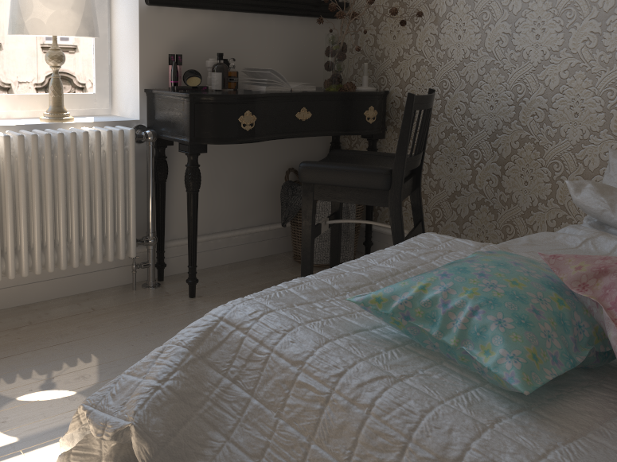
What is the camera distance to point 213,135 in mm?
2660

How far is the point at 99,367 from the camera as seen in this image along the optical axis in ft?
7.27

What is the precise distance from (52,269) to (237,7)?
4.48 ft

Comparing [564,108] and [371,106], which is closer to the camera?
[564,108]

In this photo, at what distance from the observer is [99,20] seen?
2.91 meters

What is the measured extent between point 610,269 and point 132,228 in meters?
2.05

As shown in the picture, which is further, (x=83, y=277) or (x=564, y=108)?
(x=83, y=277)

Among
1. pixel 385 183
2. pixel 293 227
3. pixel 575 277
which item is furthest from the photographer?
pixel 293 227

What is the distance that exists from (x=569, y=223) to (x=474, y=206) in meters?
0.43

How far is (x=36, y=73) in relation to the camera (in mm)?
2797

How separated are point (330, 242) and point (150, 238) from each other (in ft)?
2.48

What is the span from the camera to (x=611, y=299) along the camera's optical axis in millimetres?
1061

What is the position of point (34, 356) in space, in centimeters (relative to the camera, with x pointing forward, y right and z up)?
(227, -88, -40)

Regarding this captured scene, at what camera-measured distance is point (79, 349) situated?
234 centimetres

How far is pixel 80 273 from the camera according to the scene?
2840mm

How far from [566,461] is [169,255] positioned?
2408 mm

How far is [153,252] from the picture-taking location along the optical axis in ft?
9.60

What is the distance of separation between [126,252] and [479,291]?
1.99 meters

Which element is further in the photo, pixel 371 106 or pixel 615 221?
pixel 371 106

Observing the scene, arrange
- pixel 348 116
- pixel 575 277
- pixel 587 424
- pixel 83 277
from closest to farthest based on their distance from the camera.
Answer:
pixel 587 424 < pixel 575 277 < pixel 83 277 < pixel 348 116

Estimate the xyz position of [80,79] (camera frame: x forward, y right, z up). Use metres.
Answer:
(2.92, -0.97, 0.64)

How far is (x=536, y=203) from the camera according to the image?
2.81m

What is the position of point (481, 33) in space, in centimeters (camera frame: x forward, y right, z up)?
(288, 72, 82)
